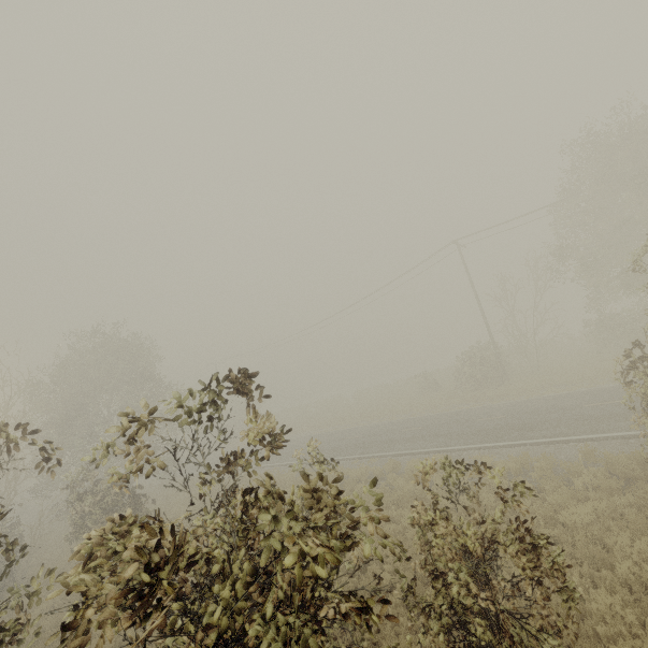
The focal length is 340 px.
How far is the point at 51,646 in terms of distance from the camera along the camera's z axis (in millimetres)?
10412

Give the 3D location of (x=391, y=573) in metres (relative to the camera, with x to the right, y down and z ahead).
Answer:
(1.80, 6.62, 8.98)

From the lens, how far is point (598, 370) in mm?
21010

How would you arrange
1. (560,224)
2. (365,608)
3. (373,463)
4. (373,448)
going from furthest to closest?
(560,224) > (373,448) > (373,463) > (365,608)

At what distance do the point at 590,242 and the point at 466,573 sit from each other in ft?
89.9

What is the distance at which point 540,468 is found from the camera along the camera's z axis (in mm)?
11503

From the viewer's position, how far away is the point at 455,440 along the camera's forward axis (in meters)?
17.1

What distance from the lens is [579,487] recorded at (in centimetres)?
946

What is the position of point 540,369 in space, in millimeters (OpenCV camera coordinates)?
(16063, 3432, 25456)

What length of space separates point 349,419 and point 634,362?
2814 centimetres

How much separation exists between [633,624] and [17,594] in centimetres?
943

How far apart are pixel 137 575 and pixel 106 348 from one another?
87.6ft

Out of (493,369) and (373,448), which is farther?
(493,369)

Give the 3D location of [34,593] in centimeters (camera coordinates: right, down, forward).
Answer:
(-412, 386, 485)

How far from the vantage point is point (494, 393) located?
23255 millimetres

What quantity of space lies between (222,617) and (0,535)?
4.54 metres

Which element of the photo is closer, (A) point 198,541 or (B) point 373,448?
(A) point 198,541

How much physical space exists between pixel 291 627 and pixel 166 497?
28030 mm

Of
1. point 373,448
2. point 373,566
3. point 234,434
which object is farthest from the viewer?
point 234,434

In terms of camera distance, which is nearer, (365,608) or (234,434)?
(365,608)
